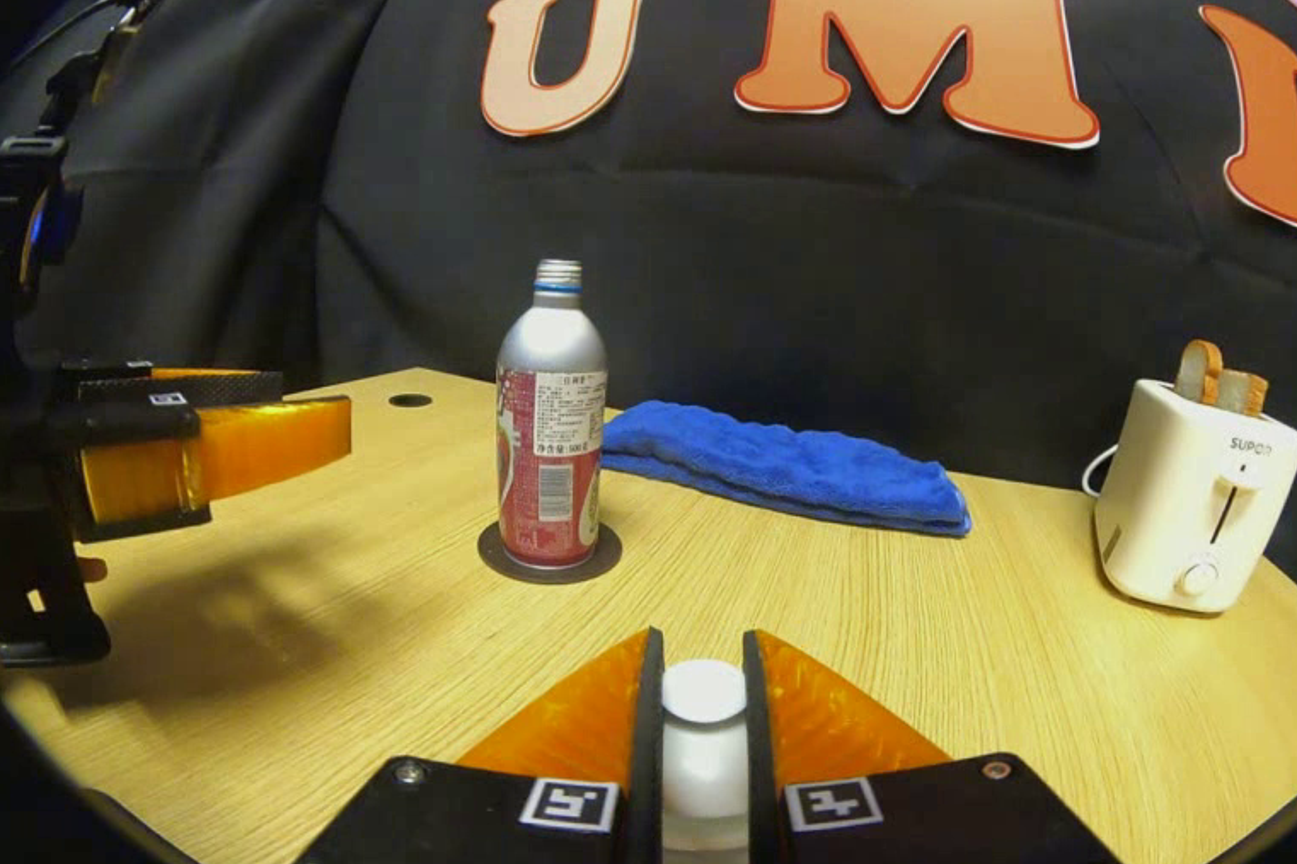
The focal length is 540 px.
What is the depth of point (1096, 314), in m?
0.405
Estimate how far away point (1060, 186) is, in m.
0.380
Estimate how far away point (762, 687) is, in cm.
11.5
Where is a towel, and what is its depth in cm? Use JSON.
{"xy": [824, 476], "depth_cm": 45.2}
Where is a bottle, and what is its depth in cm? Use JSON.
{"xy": [551, 365], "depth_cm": 27.4}
